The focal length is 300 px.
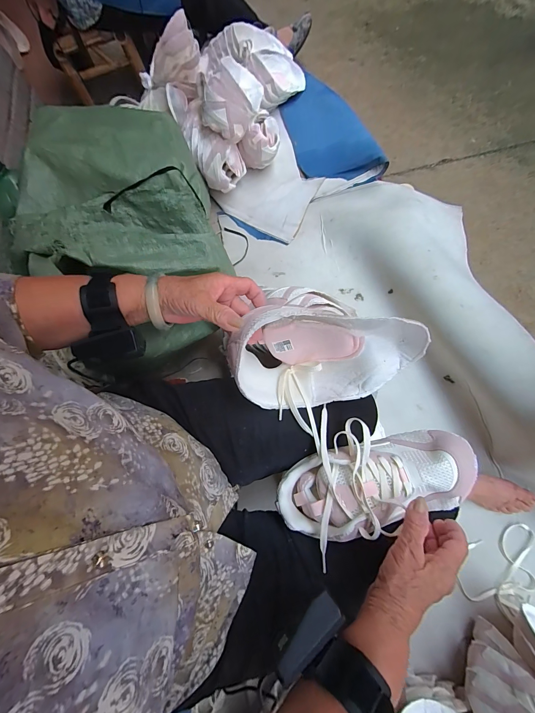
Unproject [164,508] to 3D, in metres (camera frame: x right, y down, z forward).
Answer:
(-0.079, 0.116, 0.225)

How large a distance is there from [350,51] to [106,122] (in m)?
1.260

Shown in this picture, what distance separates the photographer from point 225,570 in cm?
29.3

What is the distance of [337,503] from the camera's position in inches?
14.19

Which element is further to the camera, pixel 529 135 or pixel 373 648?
pixel 529 135

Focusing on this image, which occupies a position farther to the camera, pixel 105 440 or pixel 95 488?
pixel 105 440

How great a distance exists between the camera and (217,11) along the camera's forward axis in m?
1.109

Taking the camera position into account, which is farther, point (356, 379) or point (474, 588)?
point (474, 588)

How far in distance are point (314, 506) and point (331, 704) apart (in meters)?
0.165

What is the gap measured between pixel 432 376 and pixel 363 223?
0.494m

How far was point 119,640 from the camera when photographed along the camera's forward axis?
17.8 cm

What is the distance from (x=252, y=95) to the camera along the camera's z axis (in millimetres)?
938

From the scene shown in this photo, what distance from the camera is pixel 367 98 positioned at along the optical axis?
1.200 metres

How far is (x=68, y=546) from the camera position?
17.3 cm

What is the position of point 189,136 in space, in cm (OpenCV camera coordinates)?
(-25.0, -70.4, 94.4)

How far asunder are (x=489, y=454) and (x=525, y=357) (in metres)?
0.256

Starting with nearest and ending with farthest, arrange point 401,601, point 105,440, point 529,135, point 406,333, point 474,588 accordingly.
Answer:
1. point 105,440
2. point 401,601
3. point 406,333
4. point 474,588
5. point 529,135

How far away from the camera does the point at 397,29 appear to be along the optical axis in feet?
4.380

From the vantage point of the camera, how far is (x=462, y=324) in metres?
0.680

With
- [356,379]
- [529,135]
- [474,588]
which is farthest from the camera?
[529,135]

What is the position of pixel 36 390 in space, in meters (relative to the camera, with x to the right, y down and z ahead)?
(-0.163, 0.024, 0.208)

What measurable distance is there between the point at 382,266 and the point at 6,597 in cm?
89.1

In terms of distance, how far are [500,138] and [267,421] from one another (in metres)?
1.408
